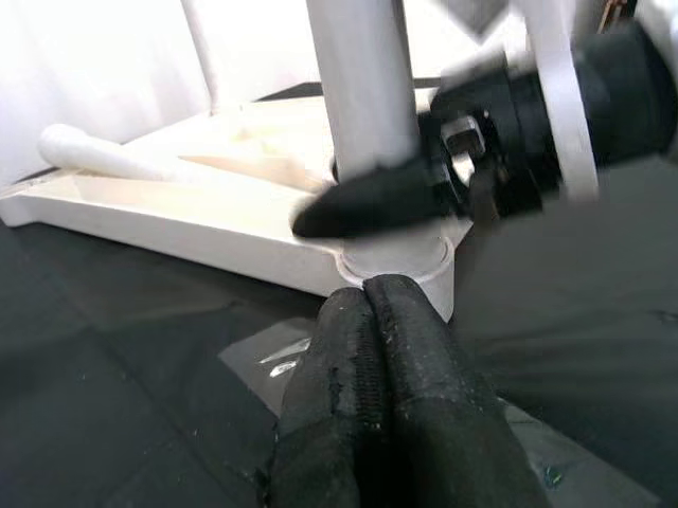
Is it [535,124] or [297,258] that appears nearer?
[535,124]

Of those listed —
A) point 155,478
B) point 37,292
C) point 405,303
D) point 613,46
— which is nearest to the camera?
point 405,303

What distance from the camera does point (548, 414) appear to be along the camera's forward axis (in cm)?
14.9

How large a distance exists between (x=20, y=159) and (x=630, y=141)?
77.9cm

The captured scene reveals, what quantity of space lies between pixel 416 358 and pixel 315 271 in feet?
0.559

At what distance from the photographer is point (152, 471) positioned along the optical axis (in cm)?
16.3

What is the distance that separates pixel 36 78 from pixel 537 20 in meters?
0.749

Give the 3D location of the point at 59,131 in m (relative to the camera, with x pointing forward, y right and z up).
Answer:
(0.483, -0.317, 0.142)

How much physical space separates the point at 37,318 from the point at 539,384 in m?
0.306

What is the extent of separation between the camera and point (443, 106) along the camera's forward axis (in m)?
0.148

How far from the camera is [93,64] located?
68.0 centimetres

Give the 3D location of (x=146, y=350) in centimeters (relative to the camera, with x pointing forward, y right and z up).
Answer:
(22.9, -10.3, -5.2)

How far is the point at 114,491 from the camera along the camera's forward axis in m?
0.158

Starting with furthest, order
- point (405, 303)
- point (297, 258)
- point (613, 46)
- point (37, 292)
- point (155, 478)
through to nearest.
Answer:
point (37, 292)
point (297, 258)
point (155, 478)
point (613, 46)
point (405, 303)

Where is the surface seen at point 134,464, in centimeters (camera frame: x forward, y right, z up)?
(16.7, -8.0, -8.3)

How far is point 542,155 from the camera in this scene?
0.444 feet

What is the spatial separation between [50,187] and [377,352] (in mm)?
516

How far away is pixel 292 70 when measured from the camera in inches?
36.50

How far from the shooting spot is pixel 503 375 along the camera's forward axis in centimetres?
16.9

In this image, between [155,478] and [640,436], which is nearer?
[640,436]

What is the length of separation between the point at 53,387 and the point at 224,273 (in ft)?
0.373

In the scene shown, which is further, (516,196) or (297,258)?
(297,258)

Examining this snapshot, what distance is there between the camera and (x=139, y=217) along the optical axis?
327 millimetres
